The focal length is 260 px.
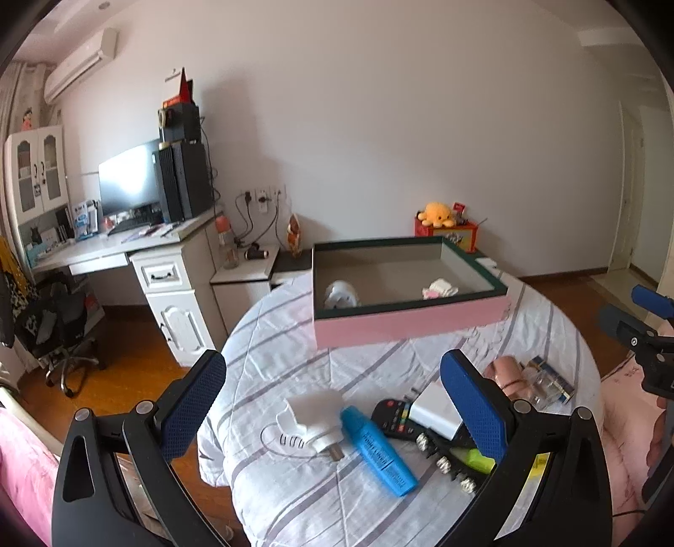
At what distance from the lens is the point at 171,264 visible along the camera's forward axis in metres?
0.900

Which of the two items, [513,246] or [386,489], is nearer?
[386,489]

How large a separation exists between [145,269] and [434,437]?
114.5 cm

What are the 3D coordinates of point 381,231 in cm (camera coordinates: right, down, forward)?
(29.3, -25.7, 144.3)

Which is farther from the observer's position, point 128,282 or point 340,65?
point 128,282

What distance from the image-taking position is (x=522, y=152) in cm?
122.0

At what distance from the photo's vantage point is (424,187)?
133.6cm

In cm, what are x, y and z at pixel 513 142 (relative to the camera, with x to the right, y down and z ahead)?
(118.0, -87.1, 119.5)

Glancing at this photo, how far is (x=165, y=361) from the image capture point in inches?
47.13

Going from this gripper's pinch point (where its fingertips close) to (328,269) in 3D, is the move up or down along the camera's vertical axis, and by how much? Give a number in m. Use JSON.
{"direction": "up", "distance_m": 0.050}

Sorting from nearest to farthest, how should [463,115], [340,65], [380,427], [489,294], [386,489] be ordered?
[386,489] < [380,427] < [489,294] < [340,65] < [463,115]

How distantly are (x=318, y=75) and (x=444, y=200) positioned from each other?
39.13 inches

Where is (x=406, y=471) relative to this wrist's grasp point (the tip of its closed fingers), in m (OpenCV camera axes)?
(0.059, 0.115, 0.021)

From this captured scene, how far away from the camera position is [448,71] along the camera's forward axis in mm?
1025

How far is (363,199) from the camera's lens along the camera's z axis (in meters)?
1.357

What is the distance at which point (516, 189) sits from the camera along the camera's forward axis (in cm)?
133.5

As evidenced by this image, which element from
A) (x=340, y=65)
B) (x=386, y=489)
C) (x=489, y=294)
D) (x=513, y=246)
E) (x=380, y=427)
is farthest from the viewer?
(x=513, y=246)

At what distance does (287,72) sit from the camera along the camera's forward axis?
3.383 feet

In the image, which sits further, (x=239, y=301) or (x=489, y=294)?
(x=239, y=301)

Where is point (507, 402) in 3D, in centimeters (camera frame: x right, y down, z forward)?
(5.8, 4.2, 6.3)

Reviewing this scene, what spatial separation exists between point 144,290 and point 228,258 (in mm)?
446

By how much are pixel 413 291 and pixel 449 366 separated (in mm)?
331

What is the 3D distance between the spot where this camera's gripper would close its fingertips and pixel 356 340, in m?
0.192

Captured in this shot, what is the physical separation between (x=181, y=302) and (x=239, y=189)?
2.236 ft

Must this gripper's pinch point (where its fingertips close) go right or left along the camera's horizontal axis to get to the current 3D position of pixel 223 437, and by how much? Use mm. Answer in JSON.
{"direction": "left", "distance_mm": 106}

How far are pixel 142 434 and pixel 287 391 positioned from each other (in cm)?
21.9

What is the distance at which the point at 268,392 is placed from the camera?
0.833 ft
